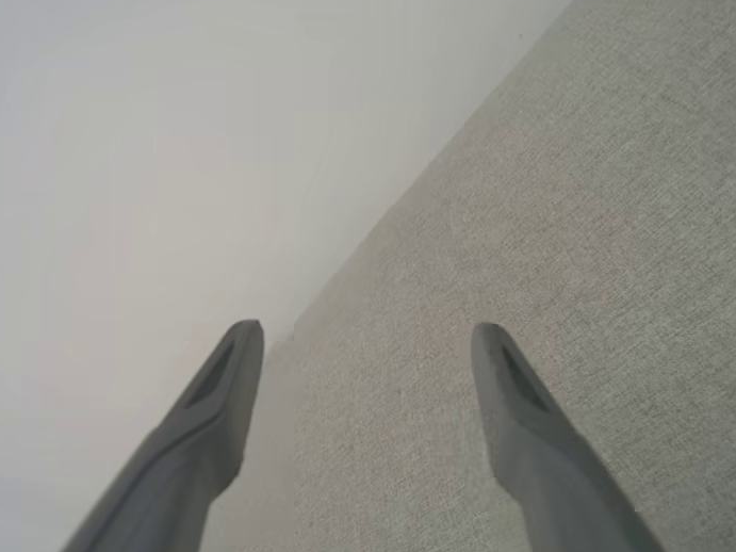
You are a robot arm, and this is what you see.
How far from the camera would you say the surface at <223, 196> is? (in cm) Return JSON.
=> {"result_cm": 63.9}
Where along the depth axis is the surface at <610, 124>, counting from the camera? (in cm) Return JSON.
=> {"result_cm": 25.3}
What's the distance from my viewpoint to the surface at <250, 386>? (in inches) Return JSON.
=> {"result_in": 3.9}
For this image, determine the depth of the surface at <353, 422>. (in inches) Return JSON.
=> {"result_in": 12.5}
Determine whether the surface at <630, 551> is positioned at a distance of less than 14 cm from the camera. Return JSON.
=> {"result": true}
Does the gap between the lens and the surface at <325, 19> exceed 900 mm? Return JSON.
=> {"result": false}
